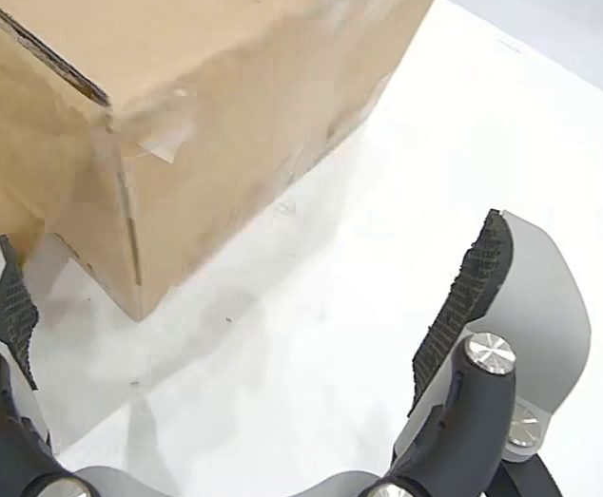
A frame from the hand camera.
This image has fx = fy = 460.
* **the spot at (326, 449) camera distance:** 240 millimetres
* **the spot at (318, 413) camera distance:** 247 millimetres
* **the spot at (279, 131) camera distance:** 208 millimetres
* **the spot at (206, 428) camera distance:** 231 millimetres
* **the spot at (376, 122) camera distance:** 354 millimetres
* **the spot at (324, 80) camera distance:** 209 millimetres
